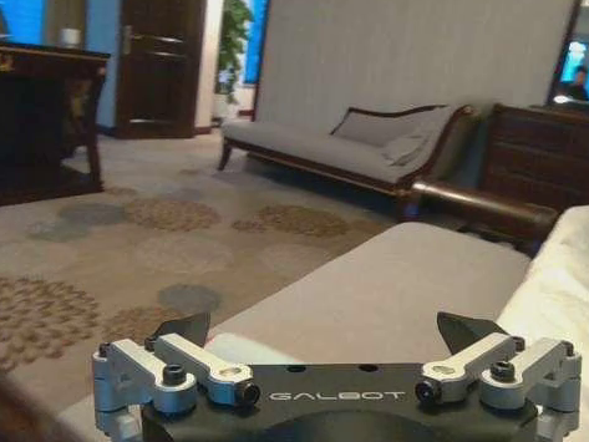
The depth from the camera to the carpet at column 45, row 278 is 1.870 m.
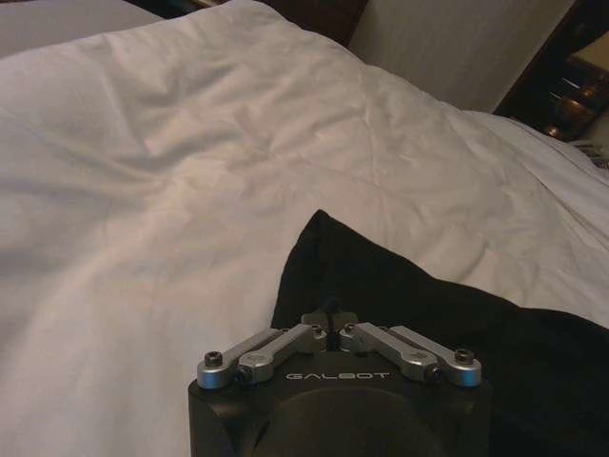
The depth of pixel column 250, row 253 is 0.343 m.
